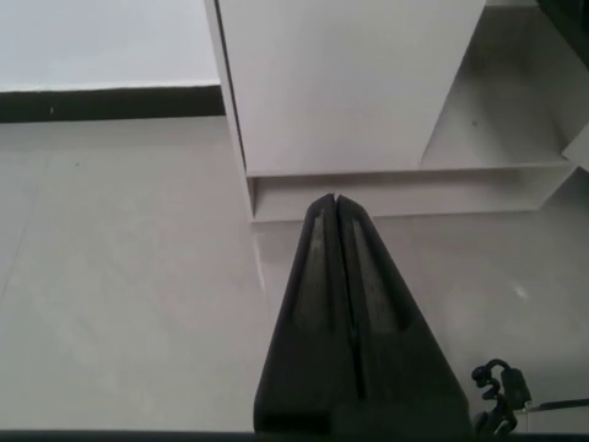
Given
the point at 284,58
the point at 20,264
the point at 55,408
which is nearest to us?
the point at 284,58

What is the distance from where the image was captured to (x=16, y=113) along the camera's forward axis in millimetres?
626

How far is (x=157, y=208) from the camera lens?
573mm

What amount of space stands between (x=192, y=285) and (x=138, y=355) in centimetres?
10.2

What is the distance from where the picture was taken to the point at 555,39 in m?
0.487

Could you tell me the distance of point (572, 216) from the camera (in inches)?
22.94

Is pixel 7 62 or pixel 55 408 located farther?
pixel 7 62

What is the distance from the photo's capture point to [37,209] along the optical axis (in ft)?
1.868

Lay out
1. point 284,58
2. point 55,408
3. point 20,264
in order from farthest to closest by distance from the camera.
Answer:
point 20,264 → point 55,408 → point 284,58

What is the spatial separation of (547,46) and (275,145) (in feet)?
1.234

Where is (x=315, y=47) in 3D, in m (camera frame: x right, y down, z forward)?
(0.016, -0.141, 0.327)

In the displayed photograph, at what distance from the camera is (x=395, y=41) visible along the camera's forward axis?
0.326 meters

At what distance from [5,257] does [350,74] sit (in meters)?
0.500

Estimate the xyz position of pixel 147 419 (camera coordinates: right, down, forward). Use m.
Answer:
(-0.162, 0.217, 0.437)

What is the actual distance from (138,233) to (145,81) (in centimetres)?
23.0

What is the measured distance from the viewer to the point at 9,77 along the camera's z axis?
0.584 meters

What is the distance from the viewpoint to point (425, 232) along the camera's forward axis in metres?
0.564

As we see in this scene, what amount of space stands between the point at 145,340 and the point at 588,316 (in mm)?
559

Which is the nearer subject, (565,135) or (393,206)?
(565,135)

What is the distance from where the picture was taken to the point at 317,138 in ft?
1.366

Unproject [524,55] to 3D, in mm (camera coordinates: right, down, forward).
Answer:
(314, -226, 544)

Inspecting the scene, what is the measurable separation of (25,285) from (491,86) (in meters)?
0.658
